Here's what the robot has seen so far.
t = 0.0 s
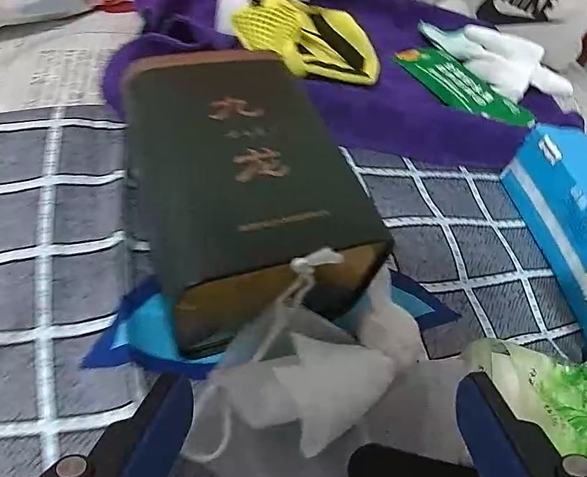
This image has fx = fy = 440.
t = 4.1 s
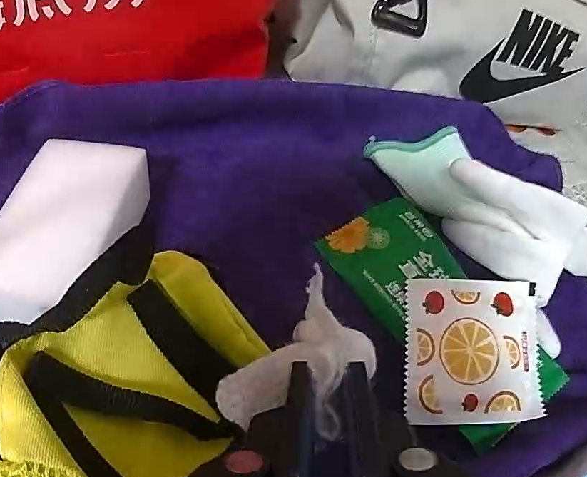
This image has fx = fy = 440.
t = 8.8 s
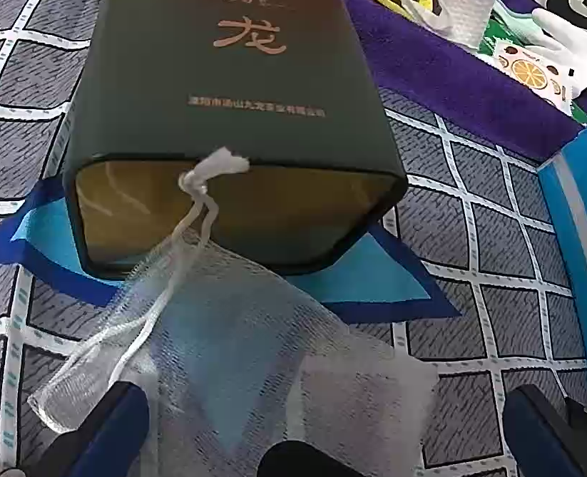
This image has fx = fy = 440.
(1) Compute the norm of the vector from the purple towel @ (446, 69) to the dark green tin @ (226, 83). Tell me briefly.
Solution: Close to 5.7 inches.
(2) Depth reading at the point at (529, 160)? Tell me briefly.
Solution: Looks like 9.2 inches.
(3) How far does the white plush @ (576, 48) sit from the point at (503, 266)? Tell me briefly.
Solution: About 8.4 inches, straight-line.
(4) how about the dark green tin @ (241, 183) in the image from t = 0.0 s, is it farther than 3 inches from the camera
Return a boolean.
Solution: True
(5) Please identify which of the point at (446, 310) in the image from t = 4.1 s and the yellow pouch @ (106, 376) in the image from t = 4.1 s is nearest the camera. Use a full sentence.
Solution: The nearer one is the yellow pouch @ (106, 376) in the image from t = 4.1 s.
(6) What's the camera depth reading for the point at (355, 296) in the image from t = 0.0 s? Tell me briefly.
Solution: 7.1 inches.
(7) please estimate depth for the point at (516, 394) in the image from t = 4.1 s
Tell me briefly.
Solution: I'd estimate 6.2 inches.
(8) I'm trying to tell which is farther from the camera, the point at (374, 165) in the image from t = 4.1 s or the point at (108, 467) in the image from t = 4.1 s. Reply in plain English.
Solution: Probably the point at (374, 165) in the image from t = 4.1 s.
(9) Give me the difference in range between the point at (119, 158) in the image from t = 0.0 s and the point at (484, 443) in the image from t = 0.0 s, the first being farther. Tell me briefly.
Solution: Just about 5.0 inches.
